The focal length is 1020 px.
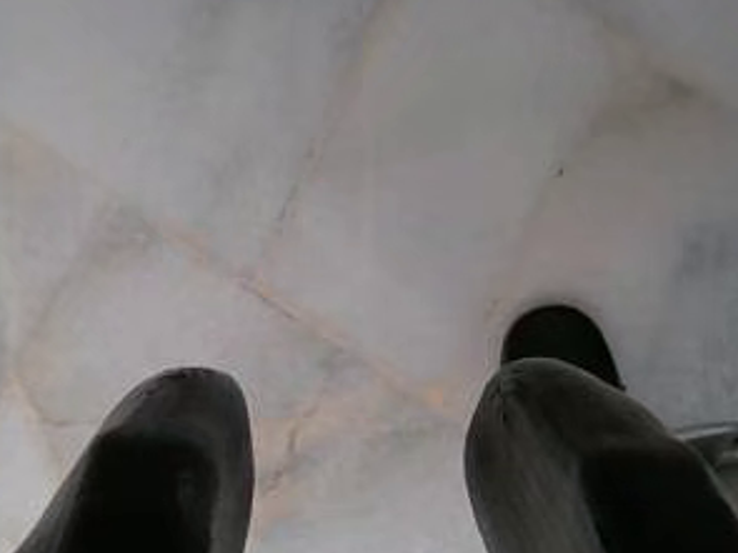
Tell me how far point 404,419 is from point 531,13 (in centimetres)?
27.2

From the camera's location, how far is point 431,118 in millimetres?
670

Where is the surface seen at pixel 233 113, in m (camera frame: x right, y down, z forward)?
(-0.091, -0.108, 0.684)

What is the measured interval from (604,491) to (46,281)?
2.200 ft

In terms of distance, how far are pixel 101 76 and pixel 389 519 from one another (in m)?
0.358

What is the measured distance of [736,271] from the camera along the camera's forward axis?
652 mm

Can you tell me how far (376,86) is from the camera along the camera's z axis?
0.674 metres

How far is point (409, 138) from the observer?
671mm

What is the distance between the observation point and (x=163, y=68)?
689 millimetres

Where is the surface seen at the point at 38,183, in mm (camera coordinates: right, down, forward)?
(-230, -64, 699)

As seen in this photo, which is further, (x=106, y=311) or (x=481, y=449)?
(x=106, y=311)

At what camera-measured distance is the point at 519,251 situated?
0.663 metres

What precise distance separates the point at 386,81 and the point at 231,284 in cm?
16.8

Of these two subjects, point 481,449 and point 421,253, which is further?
point 421,253

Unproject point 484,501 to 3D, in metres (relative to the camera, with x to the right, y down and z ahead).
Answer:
(0.011, 0.023, 0.101)

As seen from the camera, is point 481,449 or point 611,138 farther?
point 611,138

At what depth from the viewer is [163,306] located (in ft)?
2.257

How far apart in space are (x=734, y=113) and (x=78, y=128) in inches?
16.82

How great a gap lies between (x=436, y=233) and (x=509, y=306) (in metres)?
0.066

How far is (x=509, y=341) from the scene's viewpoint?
66.0 cm

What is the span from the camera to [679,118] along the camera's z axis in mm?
655
